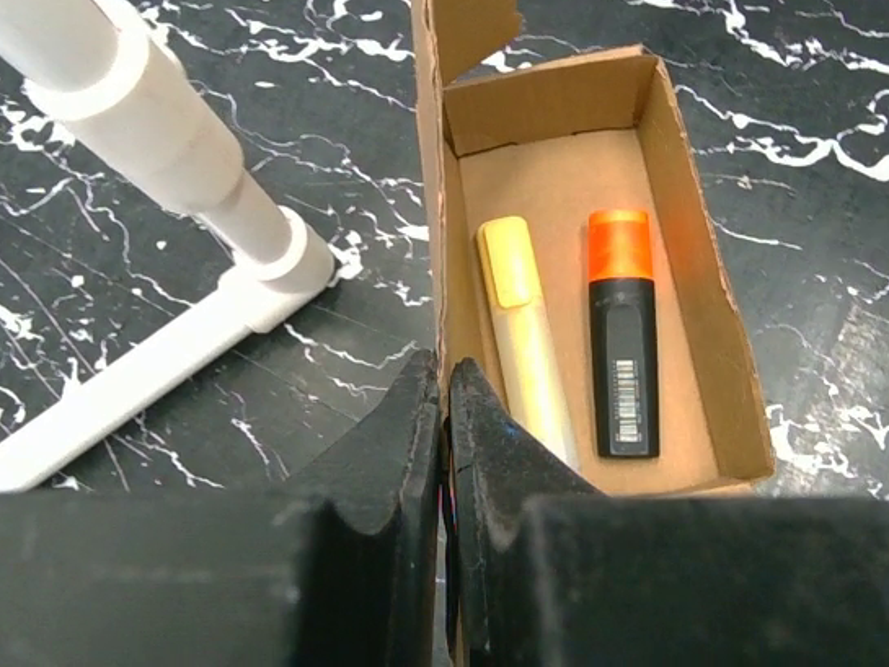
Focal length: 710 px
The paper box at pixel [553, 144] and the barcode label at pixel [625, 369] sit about 0.118m from each other.
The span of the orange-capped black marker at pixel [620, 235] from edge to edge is 0.026m.
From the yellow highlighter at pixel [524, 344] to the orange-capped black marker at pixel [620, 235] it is 0.062m.
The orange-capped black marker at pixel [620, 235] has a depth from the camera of 0.298m.
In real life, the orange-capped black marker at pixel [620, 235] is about 0.103m long.
